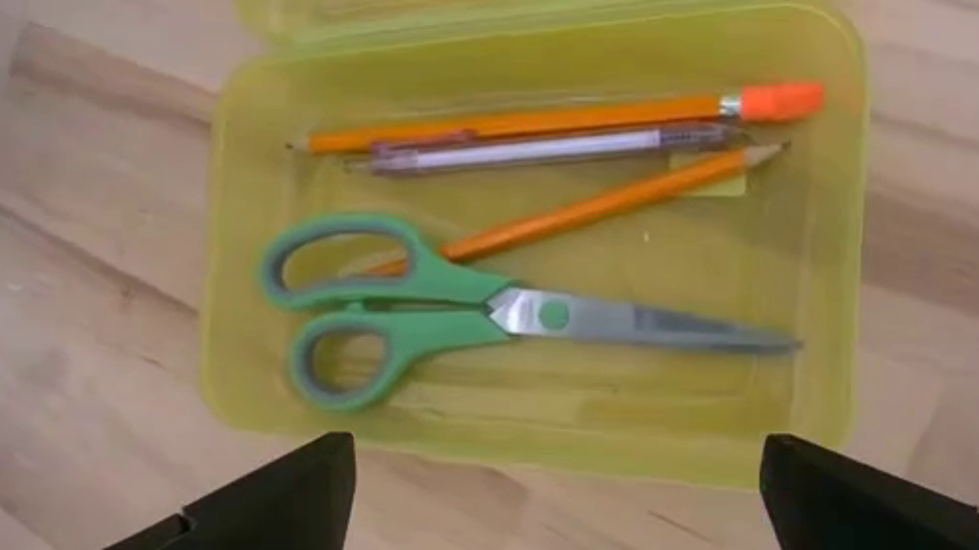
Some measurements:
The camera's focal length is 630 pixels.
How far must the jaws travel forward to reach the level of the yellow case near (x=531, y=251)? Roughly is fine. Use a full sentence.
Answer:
The gripper's remaining advance to be level with the yellow case near (x=531, y=251) is 139 mm.
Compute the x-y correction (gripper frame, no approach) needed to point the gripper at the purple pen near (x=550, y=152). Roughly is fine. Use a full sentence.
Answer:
In the gripper's own frame, pointing the fingers straight at the purple pen near (x=550, y=152) calls for a shift of 5 mm right and 43 mm up.
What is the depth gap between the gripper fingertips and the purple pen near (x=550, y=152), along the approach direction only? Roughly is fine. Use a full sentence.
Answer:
Counting only the direction the gripper points, the purple pen near (x=550, y=152) is ahead of the jaw tips by 142 mm.
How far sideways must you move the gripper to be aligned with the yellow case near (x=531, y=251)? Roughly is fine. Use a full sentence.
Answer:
The sideways correction needed to align the end effector with the yellow case near (x=531, y=251) is 2 mm left.
